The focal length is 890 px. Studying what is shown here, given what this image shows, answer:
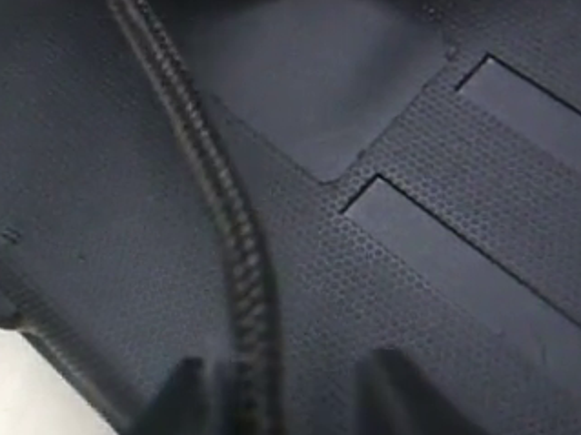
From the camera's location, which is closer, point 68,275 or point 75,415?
point 68,275

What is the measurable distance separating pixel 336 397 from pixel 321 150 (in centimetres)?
4.3

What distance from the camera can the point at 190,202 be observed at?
0.152 meters

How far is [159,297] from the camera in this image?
146mm

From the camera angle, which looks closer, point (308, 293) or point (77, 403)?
point (308, 293)

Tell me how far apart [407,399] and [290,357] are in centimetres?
3.3

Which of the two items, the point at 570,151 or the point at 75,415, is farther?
the point at 75,415

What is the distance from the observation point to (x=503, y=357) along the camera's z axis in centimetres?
13.4

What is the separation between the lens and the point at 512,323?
136 millimetres

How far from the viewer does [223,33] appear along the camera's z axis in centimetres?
16.5

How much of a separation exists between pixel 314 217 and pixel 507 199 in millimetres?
31

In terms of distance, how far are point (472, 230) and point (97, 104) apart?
71 mm

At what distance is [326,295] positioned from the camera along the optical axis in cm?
14.2

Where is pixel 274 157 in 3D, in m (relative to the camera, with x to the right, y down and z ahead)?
(-0.003, -0.010, 0.153)

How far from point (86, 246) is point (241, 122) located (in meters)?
0.034

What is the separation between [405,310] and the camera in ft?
0.456

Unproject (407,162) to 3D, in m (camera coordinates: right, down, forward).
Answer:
(0.019, -0.009, 0.150)

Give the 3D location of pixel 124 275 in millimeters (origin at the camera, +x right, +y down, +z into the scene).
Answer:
(-28, 10, 149)

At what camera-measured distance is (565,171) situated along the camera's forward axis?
5.70 inches

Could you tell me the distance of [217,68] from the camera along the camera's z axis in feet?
0.533
